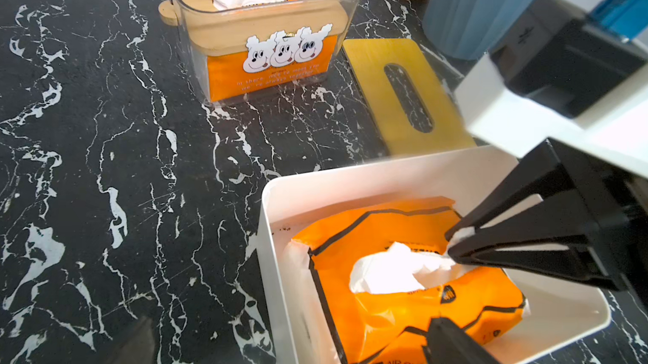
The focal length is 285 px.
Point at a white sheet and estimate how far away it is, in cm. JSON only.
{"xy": [393, 271], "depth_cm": 16.5}
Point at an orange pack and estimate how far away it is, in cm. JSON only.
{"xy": [390, 320], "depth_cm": 15.7}
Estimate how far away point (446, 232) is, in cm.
19.8
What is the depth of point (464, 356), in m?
0.079
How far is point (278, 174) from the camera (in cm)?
28.4
